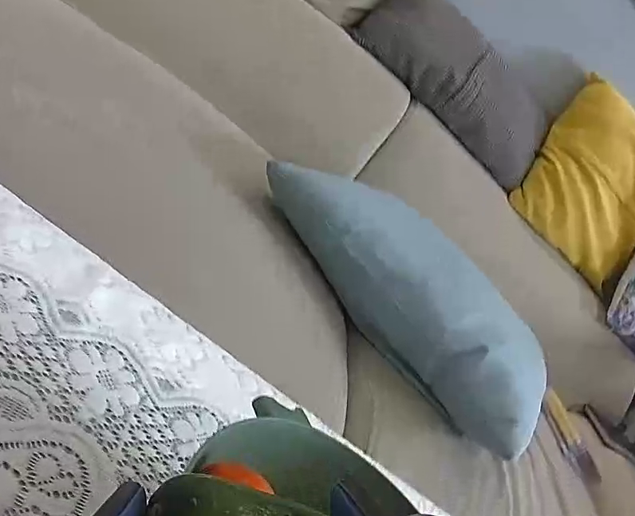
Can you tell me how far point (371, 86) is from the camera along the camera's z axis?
116.8cm

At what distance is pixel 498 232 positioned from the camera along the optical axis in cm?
126.9

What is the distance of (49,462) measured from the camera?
0.25 m

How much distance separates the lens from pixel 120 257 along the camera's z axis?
0.45m

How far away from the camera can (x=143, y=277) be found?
0.46 meters

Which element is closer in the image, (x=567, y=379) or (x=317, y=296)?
(x=317, y=296)

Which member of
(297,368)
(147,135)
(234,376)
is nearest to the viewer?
(234,376)

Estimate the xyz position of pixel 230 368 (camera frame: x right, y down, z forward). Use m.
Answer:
(-0.066, 0.083, 0.442)

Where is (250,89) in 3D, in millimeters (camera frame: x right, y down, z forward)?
(-118, -319, 1088)

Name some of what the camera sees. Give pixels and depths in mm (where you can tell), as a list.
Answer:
- orange (238,475)
- beige sofa (123,84): 728 mm
- bowl (298,443): 279 mm
- light blue cushion (410,308): 678 mm

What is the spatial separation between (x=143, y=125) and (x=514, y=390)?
20.69 inches

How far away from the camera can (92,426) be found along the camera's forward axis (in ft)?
0.97

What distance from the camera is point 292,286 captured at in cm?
64.7

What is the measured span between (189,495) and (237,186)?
60.6cm

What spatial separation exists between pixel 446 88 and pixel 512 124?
0.18 meters

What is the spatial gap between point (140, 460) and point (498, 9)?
4.266 feet

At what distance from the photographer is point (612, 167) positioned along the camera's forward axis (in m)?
1.29

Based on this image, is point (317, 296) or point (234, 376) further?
point (317, 296)
